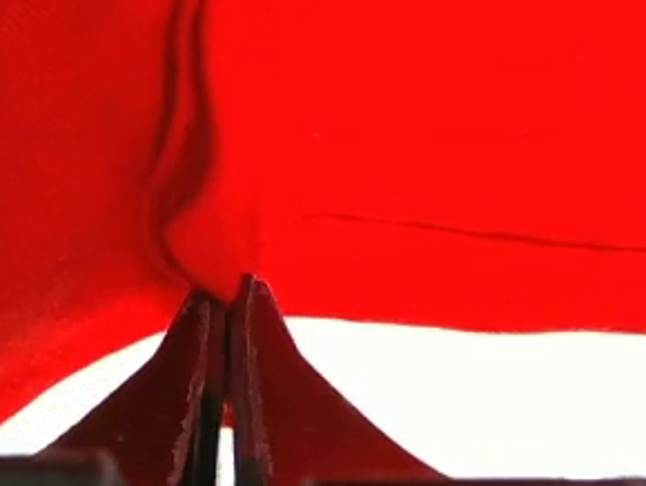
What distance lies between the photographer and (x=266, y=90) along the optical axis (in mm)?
145

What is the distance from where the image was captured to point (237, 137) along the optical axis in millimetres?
147

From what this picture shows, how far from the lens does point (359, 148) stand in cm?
15.8

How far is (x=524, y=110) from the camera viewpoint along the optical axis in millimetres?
159

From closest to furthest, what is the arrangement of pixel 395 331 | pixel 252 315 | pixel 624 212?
pixel 252 315 → pixel 624 212 → pixel 395 331

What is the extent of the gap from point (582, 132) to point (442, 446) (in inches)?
3.63

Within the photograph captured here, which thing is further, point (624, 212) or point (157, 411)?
point (624, 212)

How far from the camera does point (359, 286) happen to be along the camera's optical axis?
0.577 ft

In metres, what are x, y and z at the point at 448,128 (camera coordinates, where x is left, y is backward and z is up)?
(-0.022, -0.158, 0.021)

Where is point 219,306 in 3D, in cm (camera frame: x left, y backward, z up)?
(1.6, -13.1, -0.9)

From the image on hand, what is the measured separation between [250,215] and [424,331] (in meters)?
0.06

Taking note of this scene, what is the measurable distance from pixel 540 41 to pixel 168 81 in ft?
0.21

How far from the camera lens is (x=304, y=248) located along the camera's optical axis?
0.17 m

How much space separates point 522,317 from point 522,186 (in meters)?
0.03

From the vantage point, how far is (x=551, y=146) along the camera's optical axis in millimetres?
163

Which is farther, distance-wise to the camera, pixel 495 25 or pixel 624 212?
pixel 624 212

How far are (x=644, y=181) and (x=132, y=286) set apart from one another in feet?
0.32

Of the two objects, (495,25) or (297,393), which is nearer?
(297,393)

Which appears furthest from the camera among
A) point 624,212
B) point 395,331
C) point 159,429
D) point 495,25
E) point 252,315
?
point 395,331

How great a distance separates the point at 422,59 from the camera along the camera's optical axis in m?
0.15

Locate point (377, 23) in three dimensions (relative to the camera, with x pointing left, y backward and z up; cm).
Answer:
(-0.9, -14.5, 3.7)

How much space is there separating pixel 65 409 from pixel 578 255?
0.12 m

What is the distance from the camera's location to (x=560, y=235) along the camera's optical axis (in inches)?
6.89
